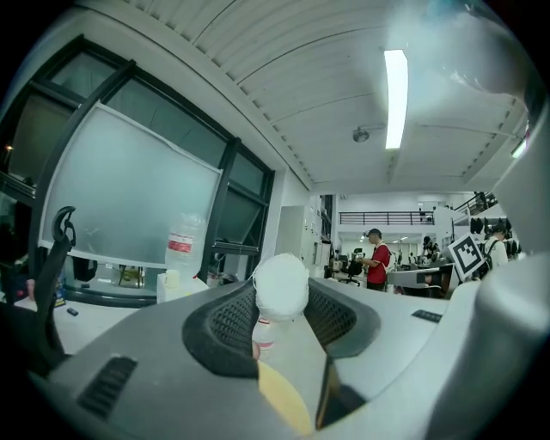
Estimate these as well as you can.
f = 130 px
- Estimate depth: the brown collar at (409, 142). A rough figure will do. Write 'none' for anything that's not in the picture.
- none
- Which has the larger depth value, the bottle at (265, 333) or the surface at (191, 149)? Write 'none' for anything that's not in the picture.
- the surface at (191, 149)
